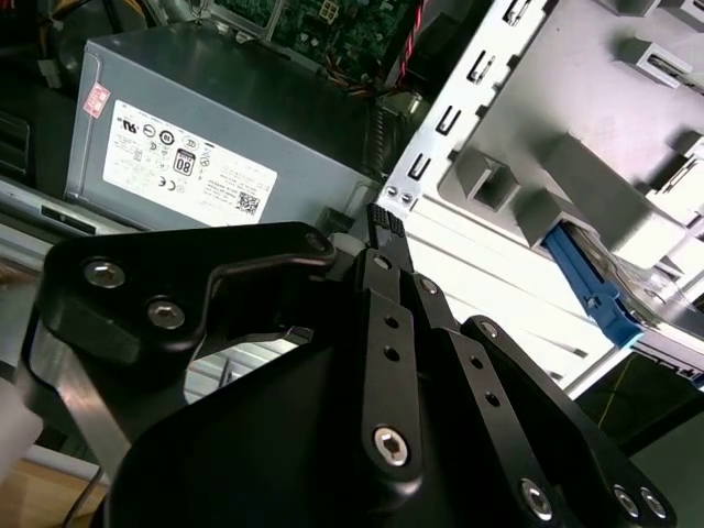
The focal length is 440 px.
The camera sees point [604, 149] at a depth of 33.8 centimetres.
The actual distance between point [246, 149] and point [572, 252] is close to 23.8 centimetres.
Between point [572, 252] and point [244, 118], the object deeper in the scene is point [572, 252].
Between point [604, 149] and point [248, 454], the distance is 36.8 centimetres.
Measured from the camera, the farther of point [248, 454] and point [202, 149] is point [202, 149].
The segment joining point [202, 149] and point [244, 118] has a length of 2.6 centimetres.
